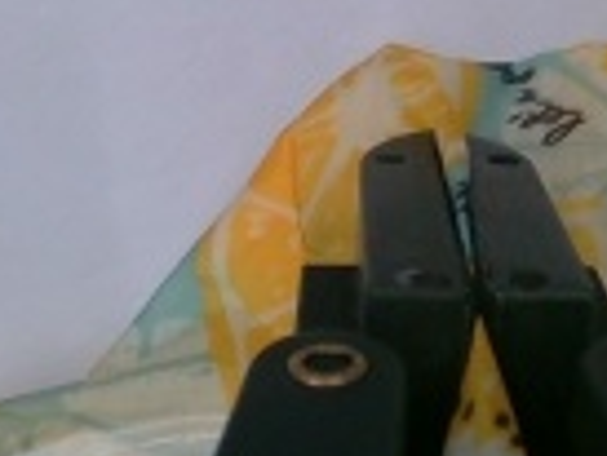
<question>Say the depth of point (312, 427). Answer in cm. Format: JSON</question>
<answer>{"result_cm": 6.3}</answer>
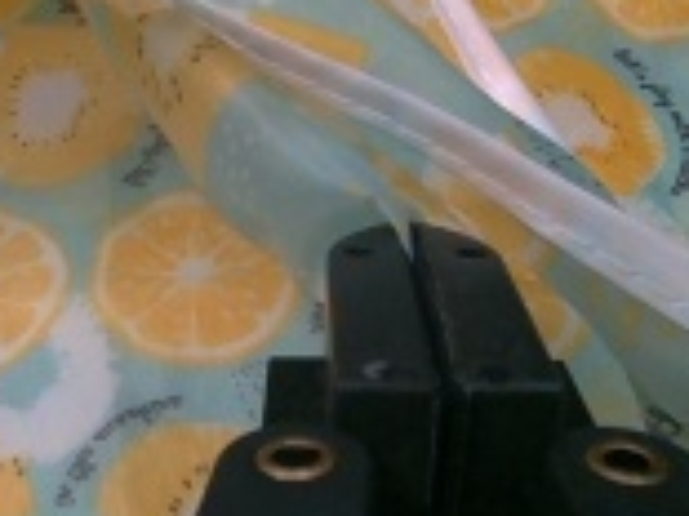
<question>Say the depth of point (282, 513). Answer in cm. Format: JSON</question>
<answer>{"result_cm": 6.5}</answer>
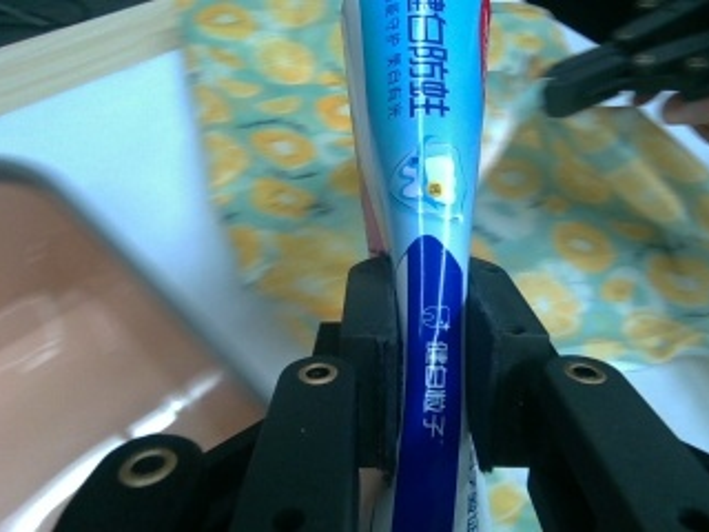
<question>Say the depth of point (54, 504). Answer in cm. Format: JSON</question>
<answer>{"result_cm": 20.7}</answer>
